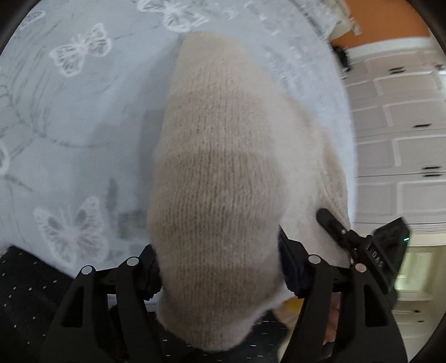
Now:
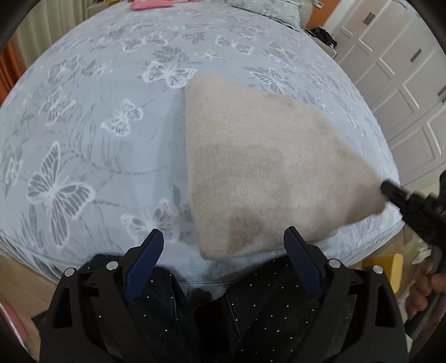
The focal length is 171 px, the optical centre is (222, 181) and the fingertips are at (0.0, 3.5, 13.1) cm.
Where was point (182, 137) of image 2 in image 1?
[147, 103]
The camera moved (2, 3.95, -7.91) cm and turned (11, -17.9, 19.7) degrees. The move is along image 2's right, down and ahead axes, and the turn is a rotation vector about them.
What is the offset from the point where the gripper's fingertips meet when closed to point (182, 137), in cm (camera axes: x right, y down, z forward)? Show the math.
In image 1: (147, 103)
Lens distortion: too large to triangulate
Estimated depth ~ 24.1 cm
Right of the camera ~ -6.0 cm
Down from the camera ~ -6.4 cm
Offset = (right, down, depth) - fingertips = (-6.0, -6.4, 24.1) - (0.0, 3.5, 13.1) = (-6.0, -9.9, 11.0) cm
Would closing now pinch that exact spot? no
